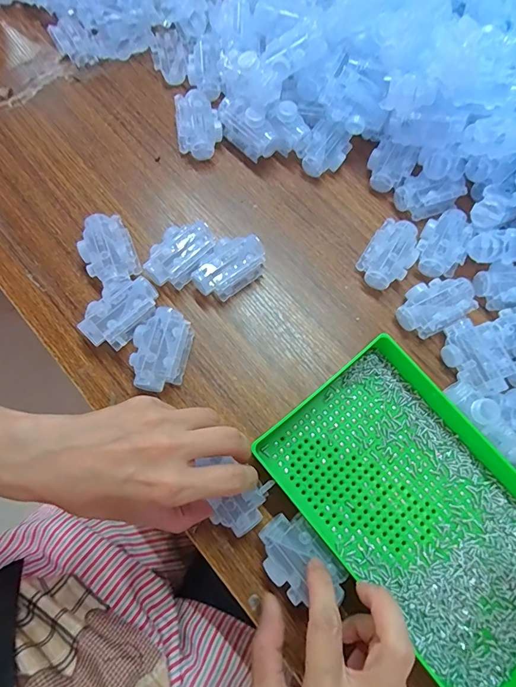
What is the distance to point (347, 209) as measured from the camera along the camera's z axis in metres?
0.402

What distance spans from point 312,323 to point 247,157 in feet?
0.645

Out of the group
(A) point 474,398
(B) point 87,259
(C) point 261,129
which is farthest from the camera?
(C) point 261,129

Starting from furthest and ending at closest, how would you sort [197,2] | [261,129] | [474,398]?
1. [197,2]
2. [261,129]
3. [474,398]

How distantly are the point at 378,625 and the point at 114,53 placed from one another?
0.584 metres

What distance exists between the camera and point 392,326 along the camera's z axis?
1.195ft

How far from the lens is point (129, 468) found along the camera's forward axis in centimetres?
22.1

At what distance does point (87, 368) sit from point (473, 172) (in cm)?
41.0

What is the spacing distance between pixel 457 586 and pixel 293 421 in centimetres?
17.1

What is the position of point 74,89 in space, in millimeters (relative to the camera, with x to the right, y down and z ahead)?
(-201, -279, 419)

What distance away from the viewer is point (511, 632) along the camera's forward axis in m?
0.280

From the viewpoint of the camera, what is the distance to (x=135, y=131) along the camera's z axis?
41.2 cm

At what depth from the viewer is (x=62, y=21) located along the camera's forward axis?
43.1 cm

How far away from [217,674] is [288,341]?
0.307 m

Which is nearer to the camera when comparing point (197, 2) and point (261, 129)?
point (261, 129)

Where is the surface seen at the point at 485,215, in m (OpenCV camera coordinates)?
(0.214, -0.121, 0.360)

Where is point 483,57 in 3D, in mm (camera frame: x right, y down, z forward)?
(200, -254, 339)

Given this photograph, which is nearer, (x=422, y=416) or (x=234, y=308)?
(x=422, y=416)

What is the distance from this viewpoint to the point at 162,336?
320 mm

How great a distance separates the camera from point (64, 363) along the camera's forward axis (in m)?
0.332

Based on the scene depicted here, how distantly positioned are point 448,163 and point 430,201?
0.036 meters

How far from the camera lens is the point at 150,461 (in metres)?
0.223

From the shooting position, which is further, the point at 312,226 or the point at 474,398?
the point at 312,226
